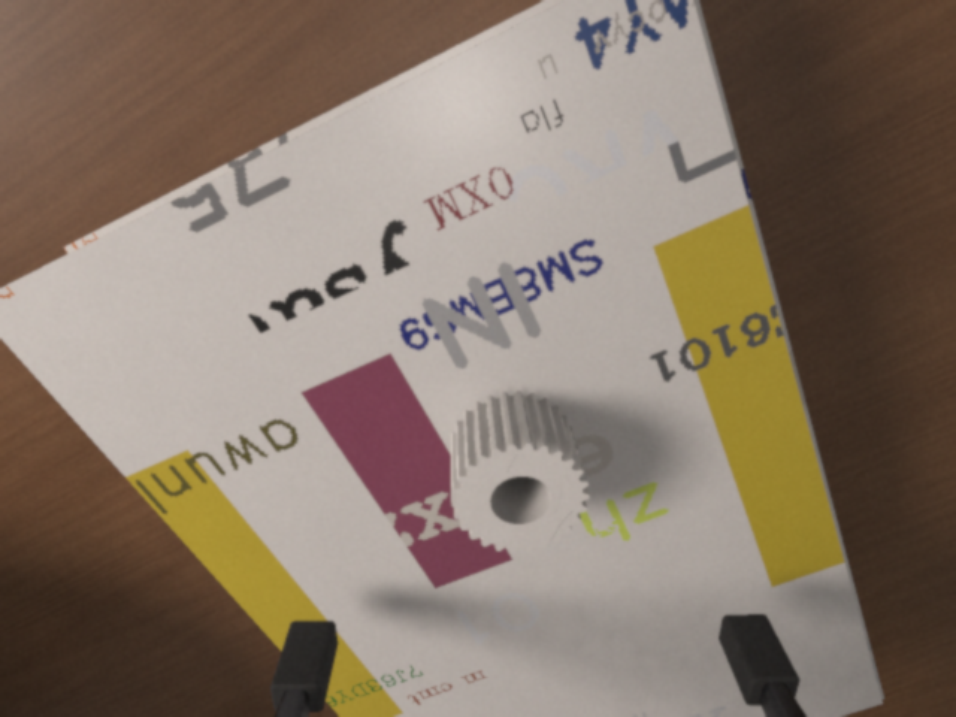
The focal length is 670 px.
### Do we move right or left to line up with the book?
Hmm, left.

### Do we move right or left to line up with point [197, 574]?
Hmm, left.

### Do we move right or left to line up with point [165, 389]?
Hmm, left.

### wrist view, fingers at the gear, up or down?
Move the hand up.

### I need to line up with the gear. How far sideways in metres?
0.005 m to the left or so.

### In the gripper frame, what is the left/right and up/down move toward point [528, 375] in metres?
0.001 m to the left and 0.051 m up.

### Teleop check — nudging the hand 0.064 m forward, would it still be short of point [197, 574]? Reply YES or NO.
NO

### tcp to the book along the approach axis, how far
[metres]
About 0.009 m, forward only.

